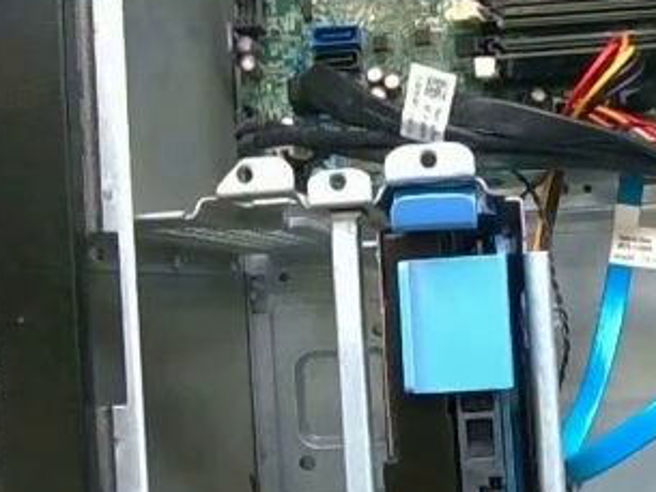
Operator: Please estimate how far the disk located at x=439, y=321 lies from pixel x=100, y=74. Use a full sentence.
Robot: In the real scene, the disk located at x=439, y=321 and pixel x=100, y=74 are separated by 0.078 m, point to point.
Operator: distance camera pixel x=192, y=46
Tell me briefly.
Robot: The z-distance from the camera to pixel x=192, y=46 is 0.274 m.
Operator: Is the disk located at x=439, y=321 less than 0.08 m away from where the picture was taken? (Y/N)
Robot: N.
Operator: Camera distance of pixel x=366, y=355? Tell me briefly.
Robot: Pixel x=366, y=355 lies at roughly 0.170 m from the camera.
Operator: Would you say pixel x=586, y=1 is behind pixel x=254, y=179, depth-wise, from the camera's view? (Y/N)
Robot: Y.
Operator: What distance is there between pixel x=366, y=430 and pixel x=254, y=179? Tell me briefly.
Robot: The distance of pixel x=366, y=430 from pixel x=254, y=179 is about 0.053 m.
